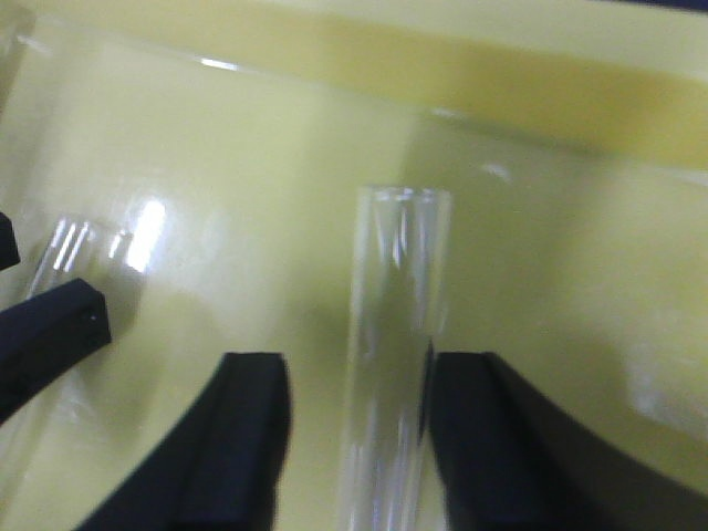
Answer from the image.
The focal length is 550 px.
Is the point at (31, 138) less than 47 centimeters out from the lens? Yes.
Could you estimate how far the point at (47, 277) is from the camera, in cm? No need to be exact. 21 centimeters.
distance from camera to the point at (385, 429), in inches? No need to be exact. 6 inches.
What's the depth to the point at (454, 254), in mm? 158 millimeters.
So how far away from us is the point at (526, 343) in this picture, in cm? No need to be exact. 15 centimeters.
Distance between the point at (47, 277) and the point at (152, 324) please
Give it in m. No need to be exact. 0.05 meters.
